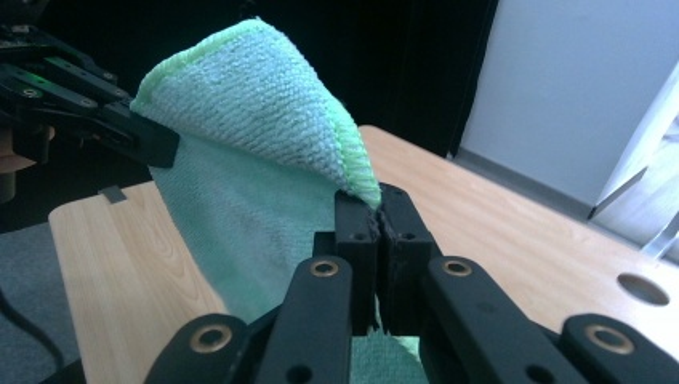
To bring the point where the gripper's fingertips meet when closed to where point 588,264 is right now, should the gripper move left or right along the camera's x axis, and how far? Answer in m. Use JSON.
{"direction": "right", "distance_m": 0.309}

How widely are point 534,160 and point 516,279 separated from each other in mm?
1558

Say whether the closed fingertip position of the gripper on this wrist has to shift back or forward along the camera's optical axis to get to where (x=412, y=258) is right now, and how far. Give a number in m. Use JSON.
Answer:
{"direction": "back", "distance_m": 0.034}

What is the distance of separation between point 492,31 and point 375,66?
62.5cm

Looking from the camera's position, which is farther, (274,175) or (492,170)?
(492,170)

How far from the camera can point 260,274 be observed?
0.171 metres

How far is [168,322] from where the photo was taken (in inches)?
13.03

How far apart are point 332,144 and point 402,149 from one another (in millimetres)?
618

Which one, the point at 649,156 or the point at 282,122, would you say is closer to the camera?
the point at 282,122

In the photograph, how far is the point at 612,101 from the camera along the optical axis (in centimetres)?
144.5

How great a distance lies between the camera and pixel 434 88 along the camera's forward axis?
173.8 cm

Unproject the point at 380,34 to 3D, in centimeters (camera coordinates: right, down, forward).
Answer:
(18.6, -69.9, 152.5)

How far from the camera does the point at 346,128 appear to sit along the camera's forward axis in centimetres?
10.6

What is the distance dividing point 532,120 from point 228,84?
187.7 centimetres

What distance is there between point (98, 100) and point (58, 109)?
35mm

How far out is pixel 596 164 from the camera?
1.553 meters

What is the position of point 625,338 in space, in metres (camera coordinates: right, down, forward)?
(0.045, 0.023, 0.054)

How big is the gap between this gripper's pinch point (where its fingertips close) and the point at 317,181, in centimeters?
2.2

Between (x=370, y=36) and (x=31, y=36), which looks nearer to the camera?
(x=31, y=36)

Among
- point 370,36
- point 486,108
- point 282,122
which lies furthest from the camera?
point 486,108

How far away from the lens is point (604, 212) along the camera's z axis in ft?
5.515

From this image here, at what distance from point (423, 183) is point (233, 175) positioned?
0.469 m

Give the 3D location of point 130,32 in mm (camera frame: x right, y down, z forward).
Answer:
(-576, -445, 957)

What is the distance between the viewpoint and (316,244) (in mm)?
88

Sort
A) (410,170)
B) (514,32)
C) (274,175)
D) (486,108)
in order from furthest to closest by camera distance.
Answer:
(486,108) > (514,32) > (410,170) > (274,175)

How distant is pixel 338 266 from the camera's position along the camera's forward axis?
71mm

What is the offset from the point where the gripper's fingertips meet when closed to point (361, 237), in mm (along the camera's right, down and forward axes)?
(-4, 2, -31)
